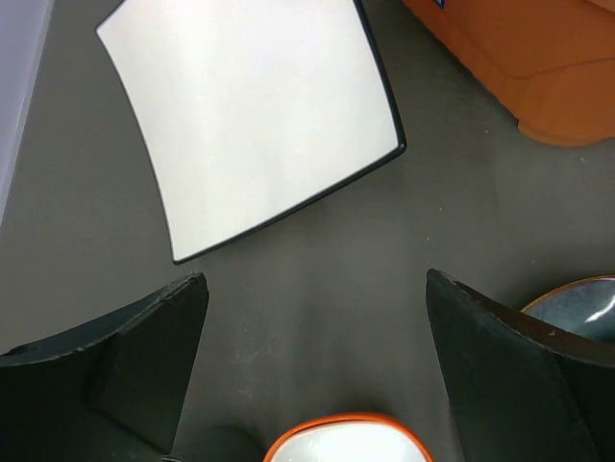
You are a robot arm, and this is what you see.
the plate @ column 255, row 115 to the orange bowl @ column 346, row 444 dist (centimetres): 21.3
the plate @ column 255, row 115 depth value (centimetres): 24.5
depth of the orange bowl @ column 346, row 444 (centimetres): 22.6
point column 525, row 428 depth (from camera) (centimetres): 7.8
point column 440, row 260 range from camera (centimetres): 30.6
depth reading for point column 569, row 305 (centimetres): 26.0
